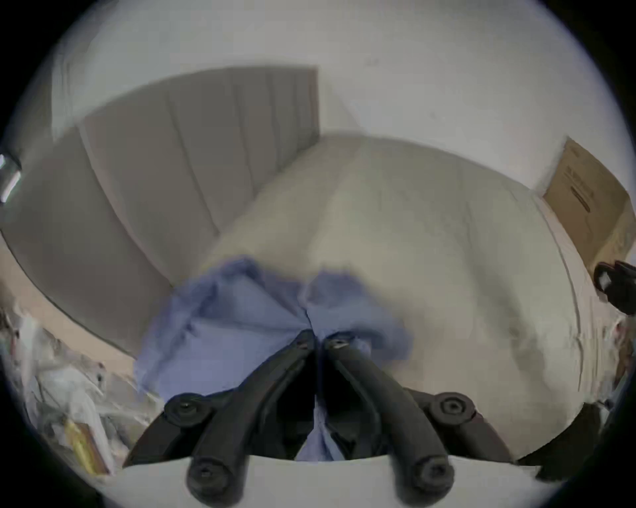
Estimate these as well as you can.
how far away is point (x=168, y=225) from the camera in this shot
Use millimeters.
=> 244 mm
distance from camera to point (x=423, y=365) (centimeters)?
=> 20 cm
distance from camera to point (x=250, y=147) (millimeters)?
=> 392 mm
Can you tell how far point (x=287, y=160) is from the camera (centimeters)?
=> 59 cm
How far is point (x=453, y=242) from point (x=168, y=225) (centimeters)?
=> 55 cm
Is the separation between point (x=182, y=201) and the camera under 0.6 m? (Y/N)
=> Y
